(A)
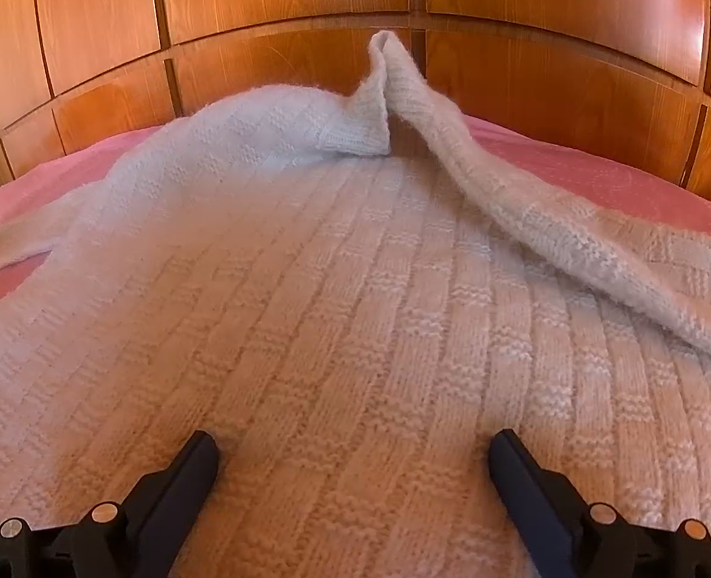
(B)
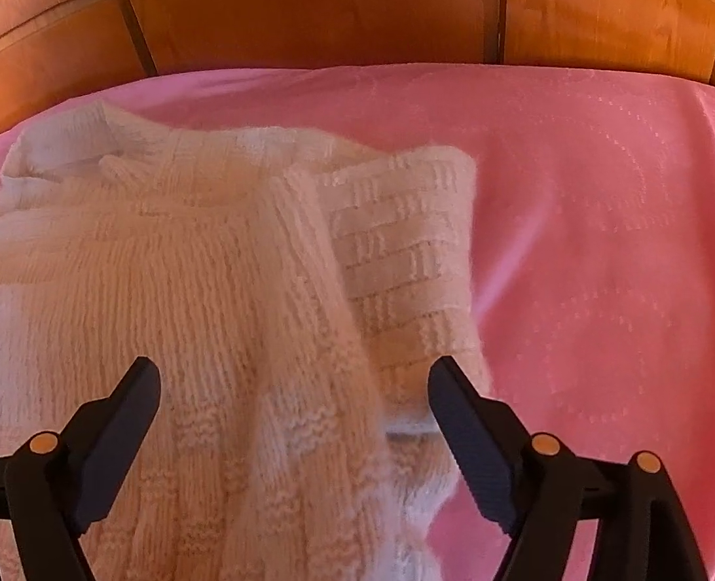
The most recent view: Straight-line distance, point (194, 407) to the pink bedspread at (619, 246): 0.227 m.
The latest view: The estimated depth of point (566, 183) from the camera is 0.220 m.
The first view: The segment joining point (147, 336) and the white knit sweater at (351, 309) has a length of 0.087 m.
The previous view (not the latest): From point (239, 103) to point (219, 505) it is 0.248 m.
